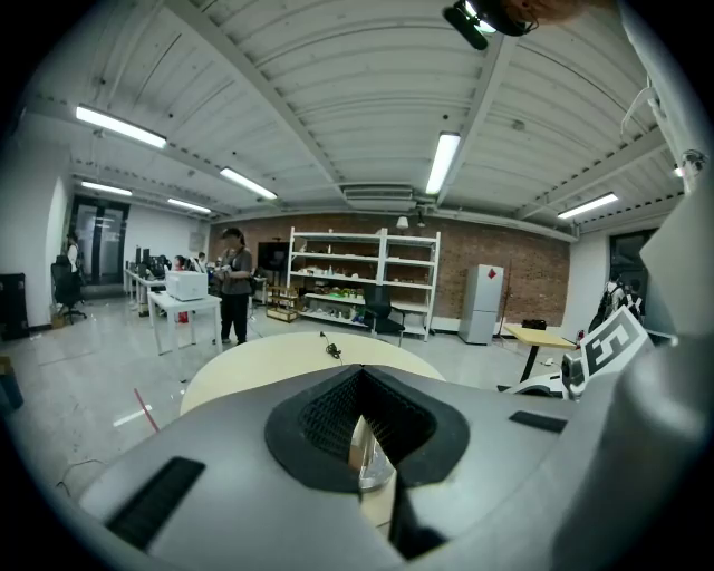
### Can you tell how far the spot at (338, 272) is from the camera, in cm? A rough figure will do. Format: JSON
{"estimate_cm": 342}

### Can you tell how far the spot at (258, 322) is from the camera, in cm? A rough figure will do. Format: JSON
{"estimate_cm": 287}

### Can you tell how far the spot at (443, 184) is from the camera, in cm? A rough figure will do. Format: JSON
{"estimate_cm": 228}

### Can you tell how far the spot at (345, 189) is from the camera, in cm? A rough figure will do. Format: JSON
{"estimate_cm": 290}

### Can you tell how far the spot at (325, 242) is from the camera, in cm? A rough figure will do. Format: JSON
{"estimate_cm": 372}

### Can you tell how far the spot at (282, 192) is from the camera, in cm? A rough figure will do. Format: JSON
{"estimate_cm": 323}

